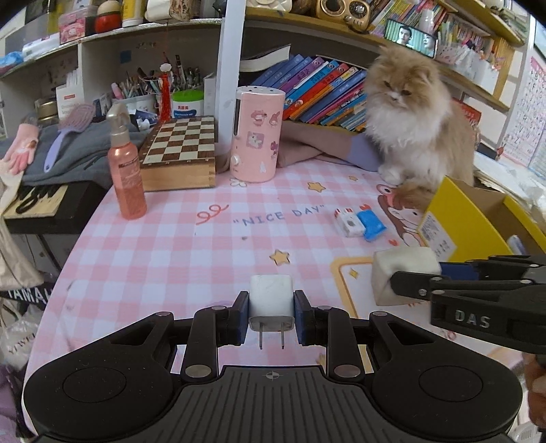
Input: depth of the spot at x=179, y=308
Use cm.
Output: 25.5
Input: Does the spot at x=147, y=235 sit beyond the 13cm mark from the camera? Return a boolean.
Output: true
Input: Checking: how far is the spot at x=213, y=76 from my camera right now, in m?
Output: 0.546
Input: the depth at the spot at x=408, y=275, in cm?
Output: 17.1
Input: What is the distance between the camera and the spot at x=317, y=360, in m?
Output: 0.232
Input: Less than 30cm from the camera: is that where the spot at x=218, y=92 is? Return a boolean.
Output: false
